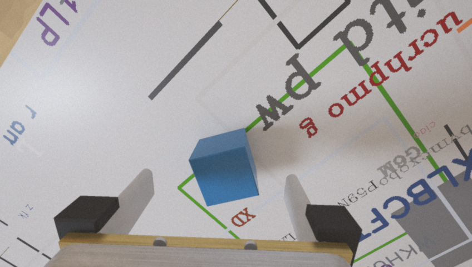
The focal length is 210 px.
Report the horizontal and vertical correction that brings the gripper in line with the cube @ (225, 168). Adjust 0.1 inches to the right and 0.2 inches up.
What's the planar correction from the current tool axis to the spot at pixel (383, 223)? Slide 6.3 inches to the right and 3.1 inches down.
Left/right offset of the spot at pixel (9, 121) with respect to the end effector? 7.6 inches to the left or so.
